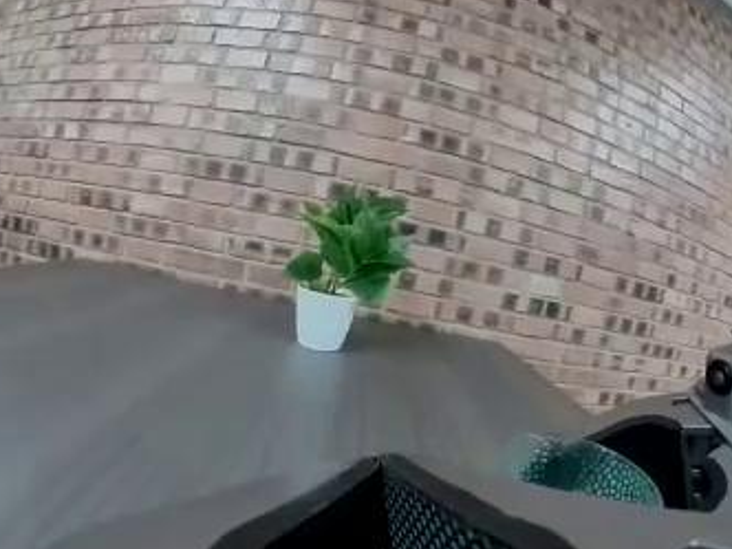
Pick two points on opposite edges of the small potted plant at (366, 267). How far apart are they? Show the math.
Actual span ≈ 19.6 cm
Endpoints: (290, 276), (410, 262)
Span in the image = sqrt((410 - 290)^2 + (276 - 262)^2) = 121 px
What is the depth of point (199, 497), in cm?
19.8
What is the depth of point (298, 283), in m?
0.54
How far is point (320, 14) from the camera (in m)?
0.72
